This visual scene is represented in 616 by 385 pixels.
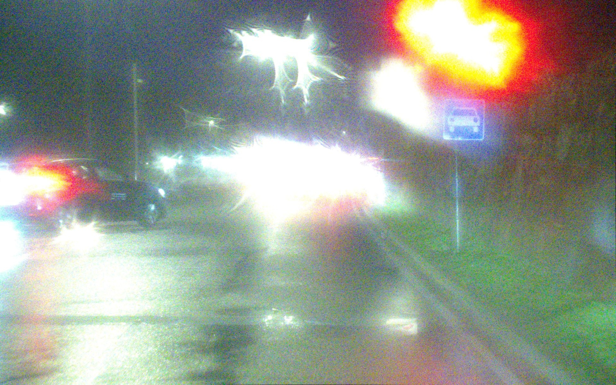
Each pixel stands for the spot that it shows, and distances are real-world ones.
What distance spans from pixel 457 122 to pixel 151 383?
9497 mm

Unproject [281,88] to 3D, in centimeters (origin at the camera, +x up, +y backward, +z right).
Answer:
(696, -7707, -170)

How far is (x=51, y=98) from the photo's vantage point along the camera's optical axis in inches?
1024

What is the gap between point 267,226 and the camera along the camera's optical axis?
7731 cm

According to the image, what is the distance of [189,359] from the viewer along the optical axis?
8.47 metres

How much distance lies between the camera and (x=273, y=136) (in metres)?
77.3

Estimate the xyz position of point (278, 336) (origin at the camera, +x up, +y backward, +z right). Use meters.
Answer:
(-1.33, -9.99, -0.25)

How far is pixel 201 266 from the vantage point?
16.5 meters

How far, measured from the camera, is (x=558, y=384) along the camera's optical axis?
7.53 metres

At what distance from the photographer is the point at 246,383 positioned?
25.3ft

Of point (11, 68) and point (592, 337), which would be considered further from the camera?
point (11, 68)

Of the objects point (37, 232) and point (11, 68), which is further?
point (11, 68)

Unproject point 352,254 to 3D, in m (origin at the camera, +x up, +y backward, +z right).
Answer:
(-1.10, -18.44, 0.78)

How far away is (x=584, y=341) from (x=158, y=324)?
12.9 feet

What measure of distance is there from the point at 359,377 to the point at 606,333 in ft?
6.89

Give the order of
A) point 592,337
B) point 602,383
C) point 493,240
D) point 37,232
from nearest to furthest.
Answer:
1. point 602,383
2. point 592,337
3. point 493,240
4. point 37,232

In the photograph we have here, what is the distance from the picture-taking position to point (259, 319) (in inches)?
415

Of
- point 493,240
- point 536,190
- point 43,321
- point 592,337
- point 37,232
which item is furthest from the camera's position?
point 37,232

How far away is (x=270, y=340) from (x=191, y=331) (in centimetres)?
76

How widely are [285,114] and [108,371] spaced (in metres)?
69.4

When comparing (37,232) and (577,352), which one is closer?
(577,352)

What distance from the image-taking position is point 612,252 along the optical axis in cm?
1041

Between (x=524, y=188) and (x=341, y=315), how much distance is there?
603 cm
